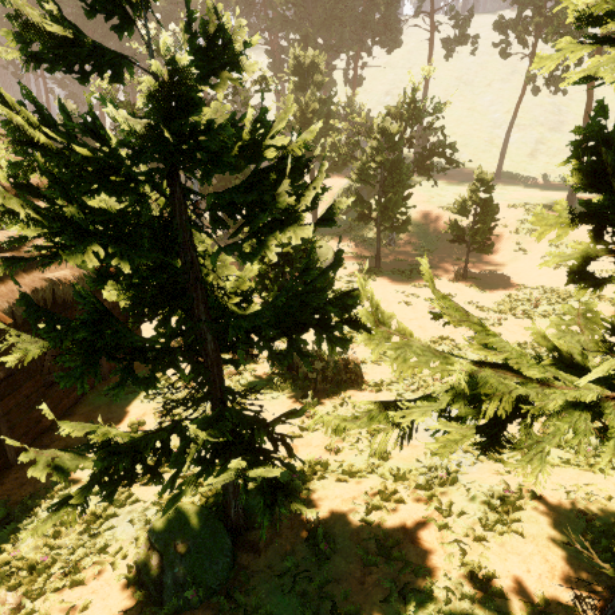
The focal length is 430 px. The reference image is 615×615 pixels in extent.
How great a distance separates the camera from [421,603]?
19.3 feet

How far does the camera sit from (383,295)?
22.5 meters

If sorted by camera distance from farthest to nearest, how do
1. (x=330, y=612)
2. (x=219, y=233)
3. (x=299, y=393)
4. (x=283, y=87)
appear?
(x=283, y=87), (x=219, y=233), (x=299, y=393), (x=330, y=612)

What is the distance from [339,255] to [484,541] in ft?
17.7

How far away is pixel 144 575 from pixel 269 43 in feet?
193

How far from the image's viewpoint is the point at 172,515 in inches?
282

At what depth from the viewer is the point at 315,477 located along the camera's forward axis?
8.53 meters

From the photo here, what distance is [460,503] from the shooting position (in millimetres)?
7504

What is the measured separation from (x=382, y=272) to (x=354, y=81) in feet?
116

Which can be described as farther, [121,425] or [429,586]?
[121,425]

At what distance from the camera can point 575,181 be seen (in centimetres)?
496

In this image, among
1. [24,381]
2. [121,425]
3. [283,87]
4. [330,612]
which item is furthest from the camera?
[283,87]

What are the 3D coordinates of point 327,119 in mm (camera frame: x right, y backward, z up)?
(1917, -37391, 15488)

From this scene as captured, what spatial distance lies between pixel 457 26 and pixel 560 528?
50740 mm

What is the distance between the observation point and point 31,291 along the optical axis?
10.0 m

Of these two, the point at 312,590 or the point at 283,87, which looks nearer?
the point at 312,590

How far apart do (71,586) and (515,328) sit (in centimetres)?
1723

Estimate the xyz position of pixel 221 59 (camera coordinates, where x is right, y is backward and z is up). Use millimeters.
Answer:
(-956, -5364, 2843)

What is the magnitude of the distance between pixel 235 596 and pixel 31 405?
23.1ft

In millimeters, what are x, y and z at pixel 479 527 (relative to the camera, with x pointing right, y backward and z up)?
(3020, -6966, -3862)

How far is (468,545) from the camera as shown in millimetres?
6665

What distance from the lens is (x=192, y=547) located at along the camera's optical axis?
6848 millimetres
